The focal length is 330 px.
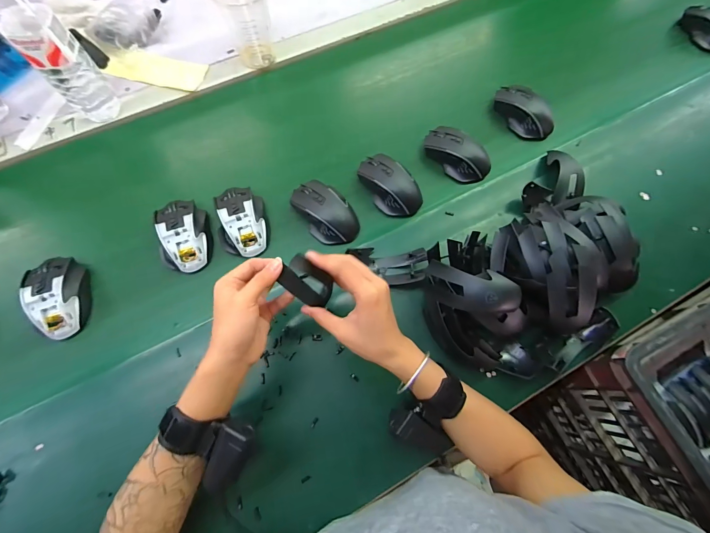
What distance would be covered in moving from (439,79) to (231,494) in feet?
2.397

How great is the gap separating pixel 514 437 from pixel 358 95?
616 millimetres

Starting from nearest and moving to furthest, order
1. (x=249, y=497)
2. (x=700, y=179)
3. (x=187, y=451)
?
(x=187, y=451) → (x=249, y=497) → (x=700, y=179)

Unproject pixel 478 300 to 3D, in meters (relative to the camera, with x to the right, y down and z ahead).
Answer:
(0.148, 0.041, 0.402)

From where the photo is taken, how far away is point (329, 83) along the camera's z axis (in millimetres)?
648

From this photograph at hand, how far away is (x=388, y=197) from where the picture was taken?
1.745 ft

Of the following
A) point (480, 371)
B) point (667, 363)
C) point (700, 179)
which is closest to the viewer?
point (480, 371)

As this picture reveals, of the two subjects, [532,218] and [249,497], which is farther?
[532,218]

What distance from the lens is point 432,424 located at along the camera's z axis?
0.382 meters

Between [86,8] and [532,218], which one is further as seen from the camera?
[86,8]

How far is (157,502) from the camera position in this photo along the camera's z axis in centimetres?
32.2

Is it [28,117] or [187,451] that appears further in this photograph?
[28,117]

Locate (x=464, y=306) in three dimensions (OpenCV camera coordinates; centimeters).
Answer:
(13.6, 4.9, 41.6)

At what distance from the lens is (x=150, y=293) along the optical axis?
20.74 inches

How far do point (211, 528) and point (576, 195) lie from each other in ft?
2.239

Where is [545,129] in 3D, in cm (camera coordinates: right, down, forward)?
(33.2, -23.9, 58.4)

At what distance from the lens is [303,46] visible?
652mm

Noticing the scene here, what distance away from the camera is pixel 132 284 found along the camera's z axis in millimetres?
524

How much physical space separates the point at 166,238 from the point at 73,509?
0.345 meters

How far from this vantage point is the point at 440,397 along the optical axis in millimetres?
370

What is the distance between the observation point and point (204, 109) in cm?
64.6

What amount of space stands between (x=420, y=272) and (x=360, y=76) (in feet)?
1.378

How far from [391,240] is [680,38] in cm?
78.9
